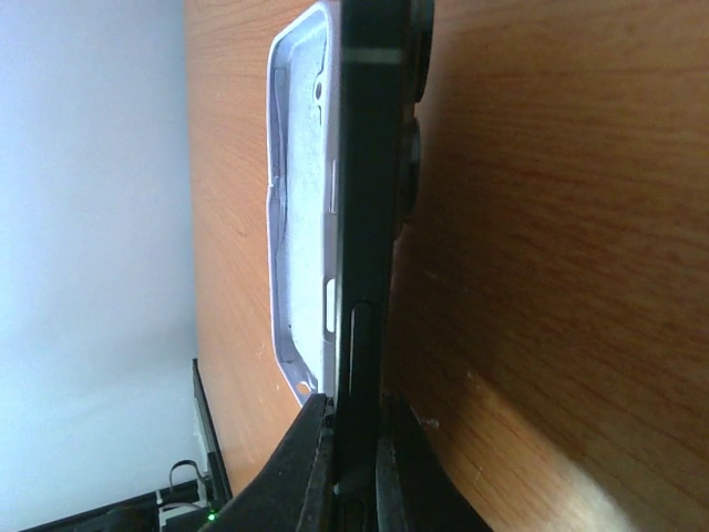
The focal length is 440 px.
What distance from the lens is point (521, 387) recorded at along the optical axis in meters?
0.090

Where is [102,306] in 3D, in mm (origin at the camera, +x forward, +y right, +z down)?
(666, -390, 66)

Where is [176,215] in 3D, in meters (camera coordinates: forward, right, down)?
(0.666, -0.273, -0.074)

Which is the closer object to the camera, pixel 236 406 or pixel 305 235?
pixel 305 235

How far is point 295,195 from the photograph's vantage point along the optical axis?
19.4 cm

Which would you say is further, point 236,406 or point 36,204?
point 36,204

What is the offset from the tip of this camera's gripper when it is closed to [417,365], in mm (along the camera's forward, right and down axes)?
(30, 17, -3)

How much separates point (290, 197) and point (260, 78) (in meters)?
0.090

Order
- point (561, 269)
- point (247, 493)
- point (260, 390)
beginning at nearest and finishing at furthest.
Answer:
1. point (247, 493)
2. point (561, 269)
3. point (260, 390)

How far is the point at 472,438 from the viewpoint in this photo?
0.106 m

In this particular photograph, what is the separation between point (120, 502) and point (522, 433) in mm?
945

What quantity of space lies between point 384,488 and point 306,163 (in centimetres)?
13.9

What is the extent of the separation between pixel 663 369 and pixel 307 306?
0.144m

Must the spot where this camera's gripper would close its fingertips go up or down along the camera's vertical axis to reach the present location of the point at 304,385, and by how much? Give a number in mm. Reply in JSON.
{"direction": "down", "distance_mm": 23}

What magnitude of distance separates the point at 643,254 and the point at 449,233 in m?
0.047

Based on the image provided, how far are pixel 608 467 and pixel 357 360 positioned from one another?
0.048 metres

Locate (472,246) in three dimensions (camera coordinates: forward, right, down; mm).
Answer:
(100, 27, -4)

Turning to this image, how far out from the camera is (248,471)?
0.383m

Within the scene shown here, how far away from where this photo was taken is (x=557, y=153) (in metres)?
0.078

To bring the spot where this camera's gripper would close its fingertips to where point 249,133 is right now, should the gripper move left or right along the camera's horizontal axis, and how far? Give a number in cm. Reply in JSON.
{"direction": "left", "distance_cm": 6.8}

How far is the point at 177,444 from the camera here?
0.821 metres

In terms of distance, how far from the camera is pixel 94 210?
0.615 metres

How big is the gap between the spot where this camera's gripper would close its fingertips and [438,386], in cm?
3.0

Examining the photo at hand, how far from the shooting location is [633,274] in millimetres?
68

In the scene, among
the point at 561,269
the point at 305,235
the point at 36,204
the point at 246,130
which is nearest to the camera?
the point at 561,269

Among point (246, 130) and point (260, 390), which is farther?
point (260, 390)

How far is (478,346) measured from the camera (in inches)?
4.00
